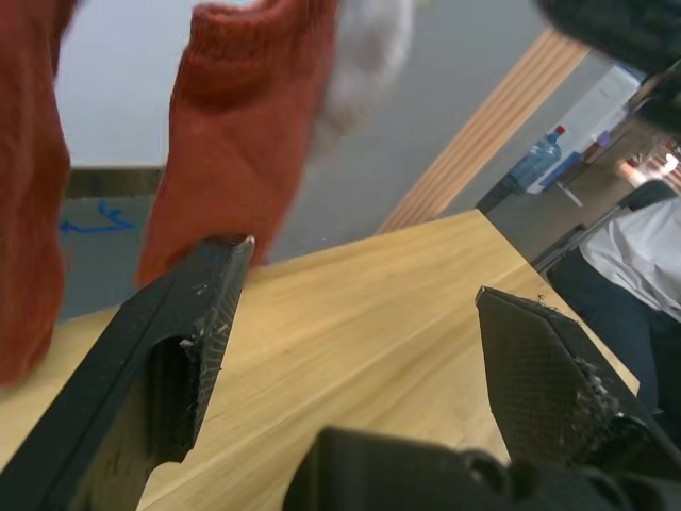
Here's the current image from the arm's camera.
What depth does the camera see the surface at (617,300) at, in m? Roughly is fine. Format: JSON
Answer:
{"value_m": 1.02}
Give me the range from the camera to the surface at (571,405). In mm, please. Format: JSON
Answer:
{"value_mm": 67}
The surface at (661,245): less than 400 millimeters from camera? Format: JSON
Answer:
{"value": false}
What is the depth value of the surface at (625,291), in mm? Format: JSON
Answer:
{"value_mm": 1032}
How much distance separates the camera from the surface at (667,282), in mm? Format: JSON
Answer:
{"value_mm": 1005}
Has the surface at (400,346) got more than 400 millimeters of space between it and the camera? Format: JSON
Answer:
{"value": false}
